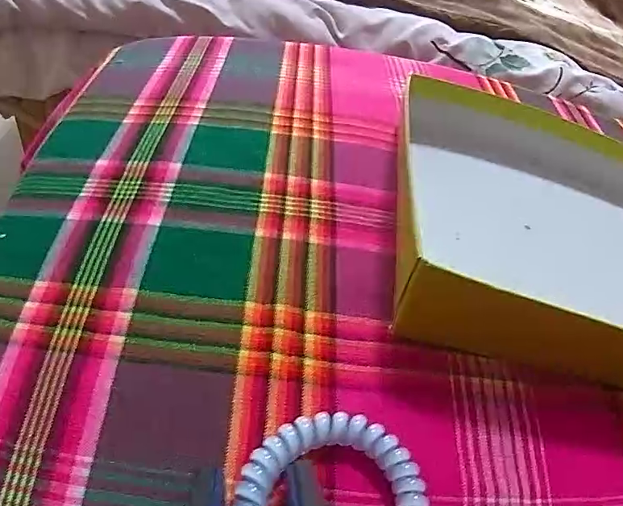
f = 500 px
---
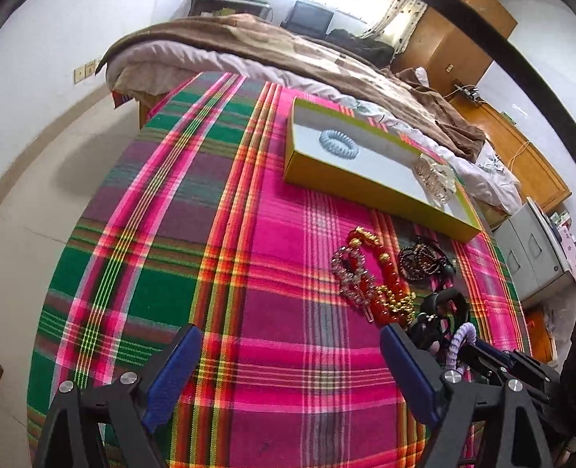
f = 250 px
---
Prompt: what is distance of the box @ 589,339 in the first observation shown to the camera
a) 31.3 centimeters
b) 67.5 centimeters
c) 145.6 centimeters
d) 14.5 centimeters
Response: d

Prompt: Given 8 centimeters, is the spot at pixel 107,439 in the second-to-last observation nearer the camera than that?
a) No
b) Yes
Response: a

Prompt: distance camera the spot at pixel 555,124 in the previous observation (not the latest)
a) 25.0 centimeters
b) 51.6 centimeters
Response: a

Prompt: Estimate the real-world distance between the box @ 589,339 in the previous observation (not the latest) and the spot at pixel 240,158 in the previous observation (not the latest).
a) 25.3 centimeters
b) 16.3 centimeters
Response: b

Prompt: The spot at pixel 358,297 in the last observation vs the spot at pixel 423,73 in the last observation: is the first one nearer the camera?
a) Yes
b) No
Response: a

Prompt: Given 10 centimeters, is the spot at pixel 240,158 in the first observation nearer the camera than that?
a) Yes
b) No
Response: b

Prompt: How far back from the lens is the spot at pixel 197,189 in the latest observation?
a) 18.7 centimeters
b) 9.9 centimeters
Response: a

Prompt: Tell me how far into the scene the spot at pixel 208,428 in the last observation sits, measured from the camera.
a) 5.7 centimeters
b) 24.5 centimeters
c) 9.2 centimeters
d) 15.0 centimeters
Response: c

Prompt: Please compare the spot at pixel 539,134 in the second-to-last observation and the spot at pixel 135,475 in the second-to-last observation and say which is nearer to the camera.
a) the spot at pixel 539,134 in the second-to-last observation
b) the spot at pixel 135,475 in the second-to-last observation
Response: b

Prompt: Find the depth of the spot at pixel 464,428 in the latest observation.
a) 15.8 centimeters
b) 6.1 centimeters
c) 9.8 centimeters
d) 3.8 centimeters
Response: d

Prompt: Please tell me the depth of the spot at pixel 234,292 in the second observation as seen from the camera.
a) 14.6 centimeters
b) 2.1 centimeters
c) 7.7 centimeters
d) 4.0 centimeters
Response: a

